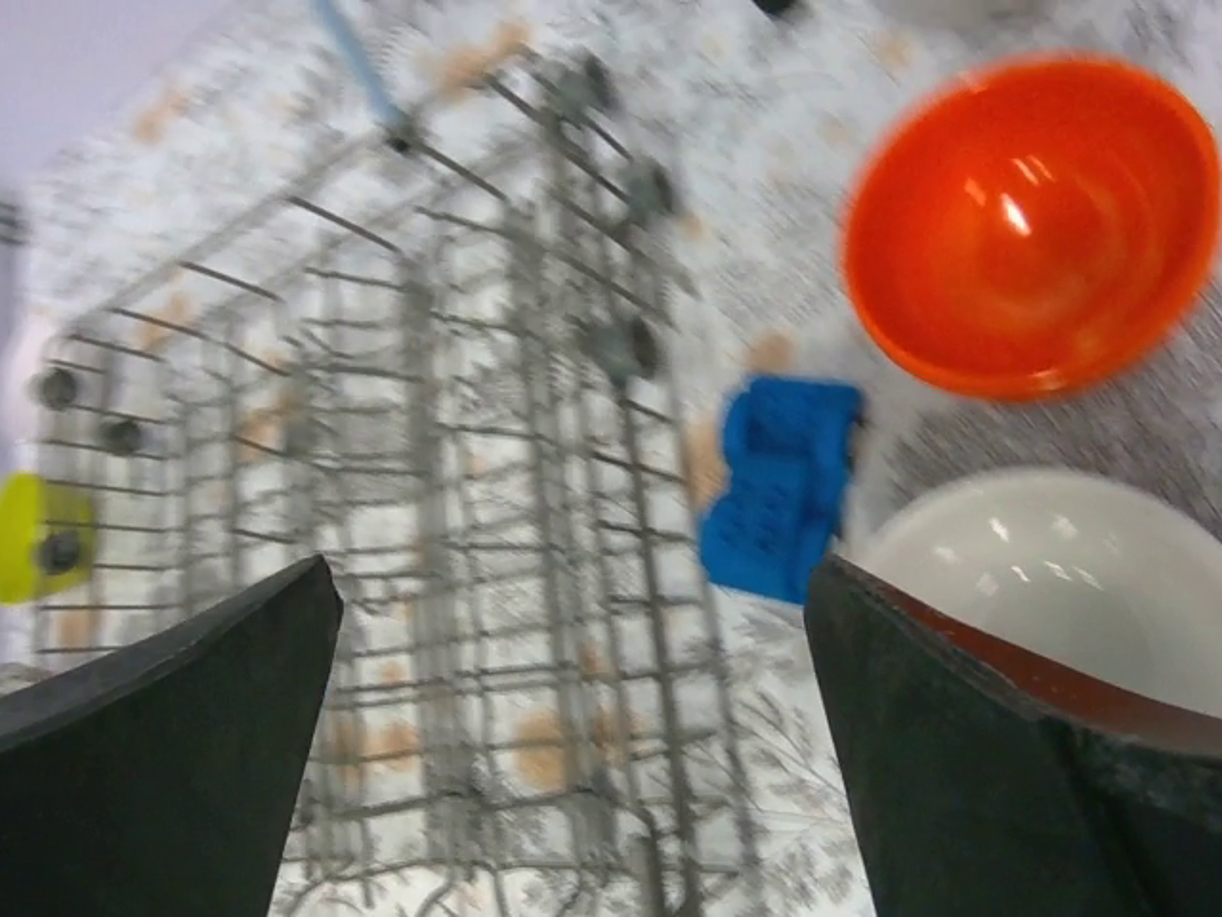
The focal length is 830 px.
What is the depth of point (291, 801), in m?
0.124
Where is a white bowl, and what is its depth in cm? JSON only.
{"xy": [1039, 553], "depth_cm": 27.1}
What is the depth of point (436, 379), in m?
0.500
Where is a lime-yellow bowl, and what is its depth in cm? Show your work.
Position in the image: (39, 507)
Opposite edges: (32, 599), (47, 481)
Apparent size = sqrt((47 - 32)^2 + (599 - 481)^2) = 119 px
Actual size: about 10.2 cm
Depth = focal length * actual size / apparent size = 830 * 10.2 / 119 = 71.1 cm
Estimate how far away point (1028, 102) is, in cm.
27.8
